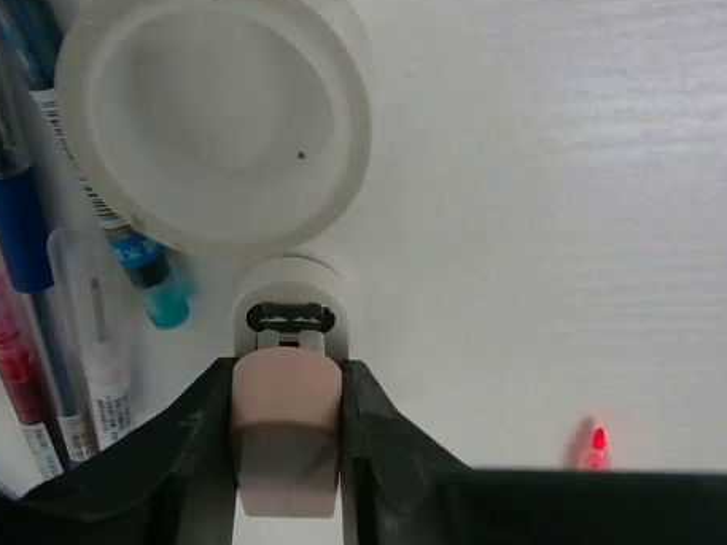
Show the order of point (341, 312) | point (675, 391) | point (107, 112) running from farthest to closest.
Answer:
point (675, 391), point (341, 312), point (107, 112)

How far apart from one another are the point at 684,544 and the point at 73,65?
96mm

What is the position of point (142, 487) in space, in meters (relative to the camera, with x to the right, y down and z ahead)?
(-0.026, 0.026, 0.071)

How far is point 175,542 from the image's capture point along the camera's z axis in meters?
0.080

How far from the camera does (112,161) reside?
10.4 centimetres

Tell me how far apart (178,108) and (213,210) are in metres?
0.019

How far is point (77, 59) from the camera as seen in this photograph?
3.61 inches

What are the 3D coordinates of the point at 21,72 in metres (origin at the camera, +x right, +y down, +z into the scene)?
(-0.059, -0.035, 0.104)

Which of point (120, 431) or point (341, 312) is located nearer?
point (341, 312)

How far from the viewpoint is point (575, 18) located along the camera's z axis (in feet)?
0.336

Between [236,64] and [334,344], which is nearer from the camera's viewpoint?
[236,64]

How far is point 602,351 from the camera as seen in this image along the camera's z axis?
0.487 feet

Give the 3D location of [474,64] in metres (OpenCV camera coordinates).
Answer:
(0.018, -0.035, 0.107)

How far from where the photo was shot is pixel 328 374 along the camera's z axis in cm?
11.5

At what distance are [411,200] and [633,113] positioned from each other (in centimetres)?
4.2

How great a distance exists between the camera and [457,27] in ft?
0.341

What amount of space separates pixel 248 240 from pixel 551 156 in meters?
0.057

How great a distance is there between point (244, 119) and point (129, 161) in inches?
0.86

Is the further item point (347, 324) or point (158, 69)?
point (347, 324)

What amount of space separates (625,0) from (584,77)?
1.2cm

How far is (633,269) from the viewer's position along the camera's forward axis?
13.3 cm

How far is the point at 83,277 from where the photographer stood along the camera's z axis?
13.6cm

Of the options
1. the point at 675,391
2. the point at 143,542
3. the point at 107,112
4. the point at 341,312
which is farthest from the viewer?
the point at 675,391
